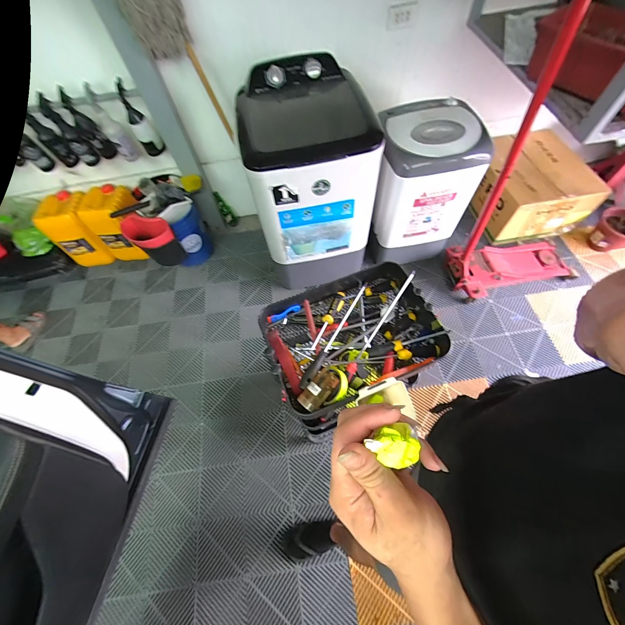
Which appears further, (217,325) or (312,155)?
(217,325)

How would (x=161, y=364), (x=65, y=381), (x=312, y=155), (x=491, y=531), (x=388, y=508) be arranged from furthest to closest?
(x=161, y=364)
(x=312, y=155)
(x=65, y=381)
(x=491, y=531)
(x=388, y=508)

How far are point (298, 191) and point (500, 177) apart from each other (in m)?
0.735

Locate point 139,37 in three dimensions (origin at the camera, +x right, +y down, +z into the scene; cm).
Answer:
(-62.9, -100.2, 102.6)

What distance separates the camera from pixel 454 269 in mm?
1523

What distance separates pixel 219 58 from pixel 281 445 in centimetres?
180.6

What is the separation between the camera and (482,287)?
1.538 m

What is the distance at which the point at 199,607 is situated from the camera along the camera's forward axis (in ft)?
3.514

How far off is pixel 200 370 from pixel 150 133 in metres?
1.177

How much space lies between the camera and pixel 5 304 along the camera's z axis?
173.0 centimetres

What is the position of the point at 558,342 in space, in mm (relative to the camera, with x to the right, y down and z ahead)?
(1214, 149, 1436)

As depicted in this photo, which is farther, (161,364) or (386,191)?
(161,364)

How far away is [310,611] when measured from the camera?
105.6 centimetres

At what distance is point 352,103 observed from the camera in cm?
111.5

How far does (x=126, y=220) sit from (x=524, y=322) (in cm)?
211.1

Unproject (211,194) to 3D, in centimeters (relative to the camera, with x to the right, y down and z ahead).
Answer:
(-63.2, -73.2, 177.0)

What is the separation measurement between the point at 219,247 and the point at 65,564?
1575 millimetres

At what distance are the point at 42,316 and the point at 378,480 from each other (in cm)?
218.8

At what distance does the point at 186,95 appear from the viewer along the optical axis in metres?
1.266

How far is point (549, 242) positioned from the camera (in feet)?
5.505

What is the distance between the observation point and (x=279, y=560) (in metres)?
1.118

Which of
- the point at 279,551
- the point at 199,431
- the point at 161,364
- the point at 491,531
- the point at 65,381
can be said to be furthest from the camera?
the point at 161,364
